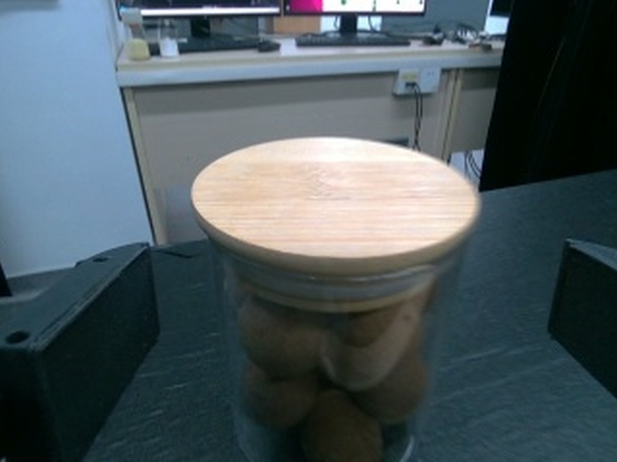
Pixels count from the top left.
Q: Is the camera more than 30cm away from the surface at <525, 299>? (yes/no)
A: yes
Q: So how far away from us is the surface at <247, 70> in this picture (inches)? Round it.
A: 54in
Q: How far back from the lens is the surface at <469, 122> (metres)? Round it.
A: 1.78m
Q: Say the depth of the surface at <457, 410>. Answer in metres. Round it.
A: 0.33m
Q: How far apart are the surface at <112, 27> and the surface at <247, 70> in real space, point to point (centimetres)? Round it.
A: 43cm
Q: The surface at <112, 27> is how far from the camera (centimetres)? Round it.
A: 129cm
